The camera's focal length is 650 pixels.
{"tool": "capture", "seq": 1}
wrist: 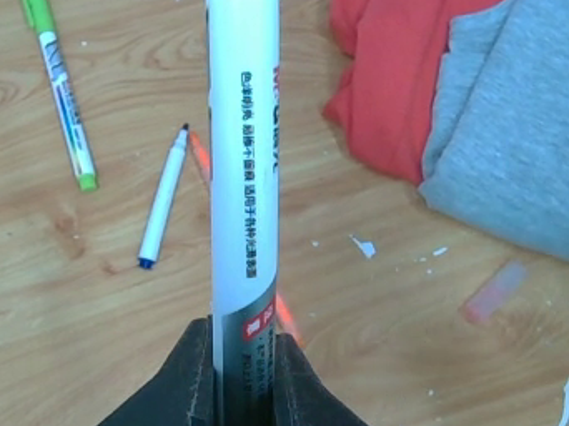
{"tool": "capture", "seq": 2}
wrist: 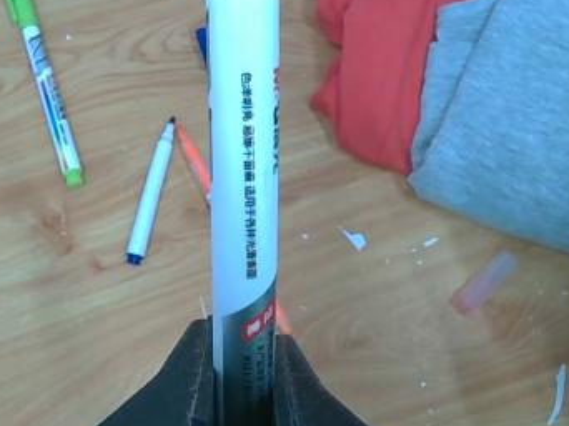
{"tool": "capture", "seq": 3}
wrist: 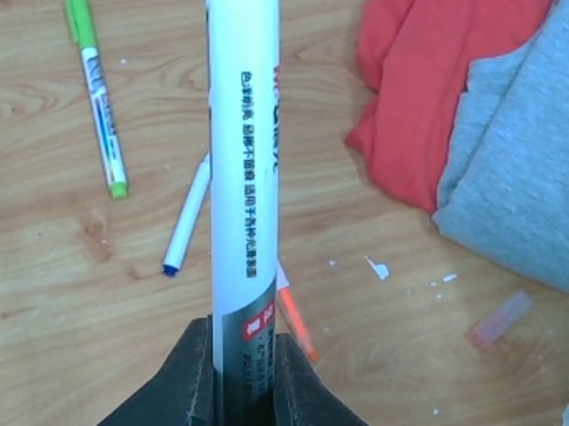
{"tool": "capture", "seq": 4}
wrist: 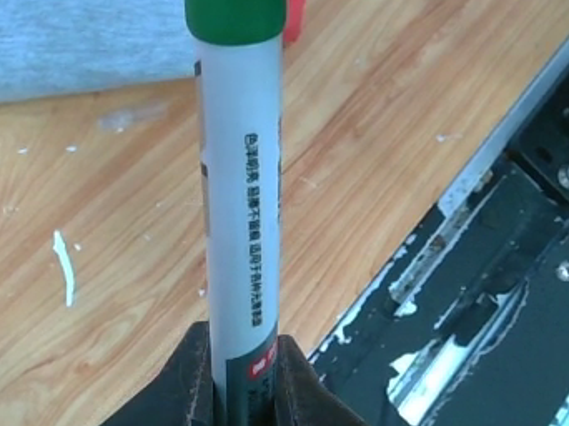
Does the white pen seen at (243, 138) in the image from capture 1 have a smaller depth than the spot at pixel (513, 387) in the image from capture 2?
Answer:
yes
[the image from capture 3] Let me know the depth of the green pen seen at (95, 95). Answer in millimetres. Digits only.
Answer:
398
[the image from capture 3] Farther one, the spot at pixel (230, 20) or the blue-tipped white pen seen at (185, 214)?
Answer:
blue-tipped white pen seen at (185, 214)
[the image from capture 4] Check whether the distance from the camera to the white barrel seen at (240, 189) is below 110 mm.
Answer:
yes
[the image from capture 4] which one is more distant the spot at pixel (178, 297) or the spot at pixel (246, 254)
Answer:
spot at pixel (178, 297)
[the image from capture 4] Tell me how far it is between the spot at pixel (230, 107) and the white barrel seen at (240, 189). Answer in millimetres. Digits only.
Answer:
11
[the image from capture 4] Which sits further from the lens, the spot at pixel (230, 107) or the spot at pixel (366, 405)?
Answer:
spot at pixel (366, 405)
